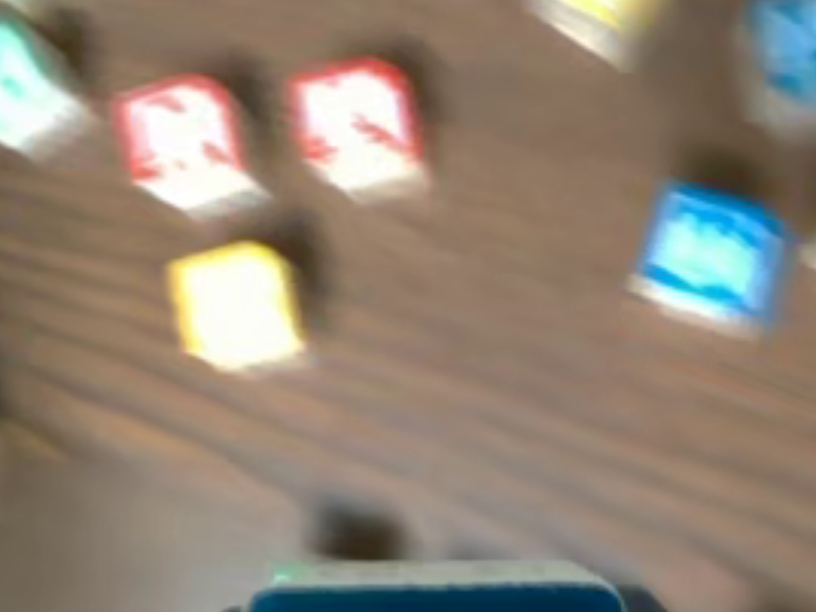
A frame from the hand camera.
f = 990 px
After swapping the green-topped cube near <1, 68> with the yellow cube near <235, 312>, is the yellow cube near <235, 312> on the right or left side of the green-topped cube near <1, 68>, as seen by the camera? -> Left.
To centre the yellow cube near <235, 312> in the next shot, should the wrist yaw left or right? -> Left.
If y grows downward from the top of the photo, does the green-topped cube near <1, 68> have a bigger y than the yellow cube near <235, 312>? -> No.
To put the green-topped cube near <1, 68> at the image centre by turning the camera, should the camera turn right or left? -> Left.
